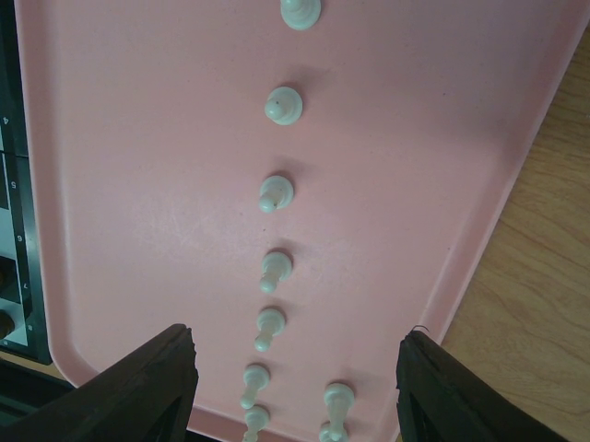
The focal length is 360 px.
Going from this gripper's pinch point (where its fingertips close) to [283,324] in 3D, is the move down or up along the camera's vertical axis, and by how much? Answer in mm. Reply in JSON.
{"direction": "down", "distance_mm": 23}

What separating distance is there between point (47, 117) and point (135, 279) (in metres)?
0.096

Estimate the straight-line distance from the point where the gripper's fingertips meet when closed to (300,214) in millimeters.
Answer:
89

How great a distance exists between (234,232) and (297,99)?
74mm

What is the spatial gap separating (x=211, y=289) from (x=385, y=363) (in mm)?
105

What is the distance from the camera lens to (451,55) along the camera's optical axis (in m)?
0.140

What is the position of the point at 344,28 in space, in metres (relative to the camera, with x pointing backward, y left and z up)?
(-0.143, -0.020, 0.077)

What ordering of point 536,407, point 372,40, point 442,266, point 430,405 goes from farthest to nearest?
point 536,407 → point 442,266 → point 372,40 → point 430,405

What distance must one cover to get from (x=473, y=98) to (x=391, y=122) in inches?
1.29

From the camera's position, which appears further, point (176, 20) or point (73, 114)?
point (73, 114)

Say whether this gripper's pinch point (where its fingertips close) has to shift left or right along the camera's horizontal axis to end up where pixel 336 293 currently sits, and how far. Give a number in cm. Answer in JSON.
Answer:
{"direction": "right", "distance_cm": 2.0}

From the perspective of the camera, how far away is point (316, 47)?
148 mm

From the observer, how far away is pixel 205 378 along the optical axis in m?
0.229

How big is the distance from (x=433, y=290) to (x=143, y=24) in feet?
0.598

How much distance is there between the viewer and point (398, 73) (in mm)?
146

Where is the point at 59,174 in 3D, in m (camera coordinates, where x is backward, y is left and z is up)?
(-0.191, 0.126, 0.025)

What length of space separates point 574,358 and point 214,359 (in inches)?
7.68

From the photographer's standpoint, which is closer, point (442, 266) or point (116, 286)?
point (442, 266)

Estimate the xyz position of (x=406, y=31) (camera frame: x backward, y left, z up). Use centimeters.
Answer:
(-14.0, -4.3, 7.4)

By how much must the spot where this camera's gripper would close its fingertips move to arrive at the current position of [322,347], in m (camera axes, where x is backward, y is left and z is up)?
(-0.107, -0.014, -0.038)

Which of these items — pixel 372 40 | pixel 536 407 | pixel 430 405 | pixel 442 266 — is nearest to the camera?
pixel 430 405

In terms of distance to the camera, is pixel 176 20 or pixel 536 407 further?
pixel 536 407

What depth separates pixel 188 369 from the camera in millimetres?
87

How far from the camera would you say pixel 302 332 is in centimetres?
20.1

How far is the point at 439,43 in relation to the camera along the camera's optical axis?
139 millimetres

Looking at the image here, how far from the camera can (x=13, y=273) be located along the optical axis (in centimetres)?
20.9

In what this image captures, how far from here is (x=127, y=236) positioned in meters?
0.200
